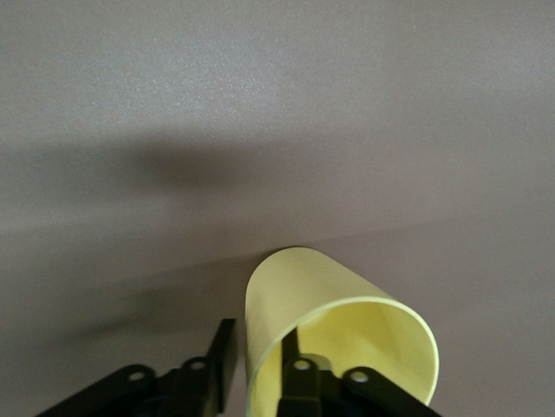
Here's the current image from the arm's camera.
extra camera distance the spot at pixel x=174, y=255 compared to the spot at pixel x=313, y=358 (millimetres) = 52
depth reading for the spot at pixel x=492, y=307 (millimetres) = 246
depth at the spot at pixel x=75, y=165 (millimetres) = 159
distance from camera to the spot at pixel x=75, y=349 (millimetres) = 182
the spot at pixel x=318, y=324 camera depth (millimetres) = 204
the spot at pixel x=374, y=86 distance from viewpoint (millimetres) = 183
